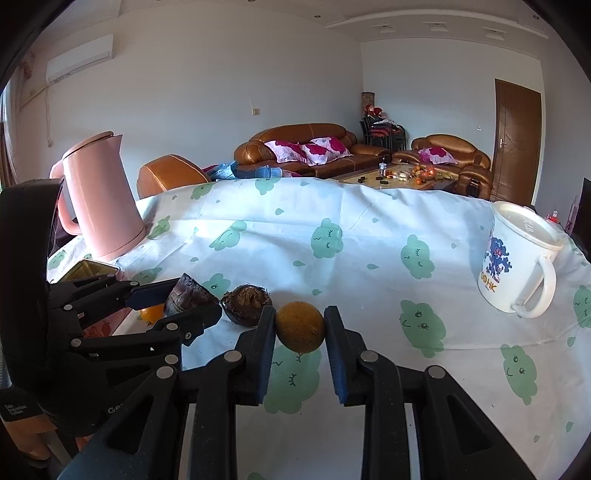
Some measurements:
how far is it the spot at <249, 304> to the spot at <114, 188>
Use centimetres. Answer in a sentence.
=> The distance from the spot at <249, 304> to the spot at <114, 188> is 34.3 centimetres.
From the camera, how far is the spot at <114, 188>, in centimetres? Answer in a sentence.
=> Relative to the camera, the spot at <114, 188> sits at a depth of 29.3 centimetres.
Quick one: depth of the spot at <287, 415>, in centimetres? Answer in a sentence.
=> The spot at <287, 415> appears at a camera distance of 12.5 centimetres.
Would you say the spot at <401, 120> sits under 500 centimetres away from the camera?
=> yep
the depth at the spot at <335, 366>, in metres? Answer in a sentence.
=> The depth of the spot at <335, 366> is 0.081 metres.
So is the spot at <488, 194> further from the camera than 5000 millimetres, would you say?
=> nope
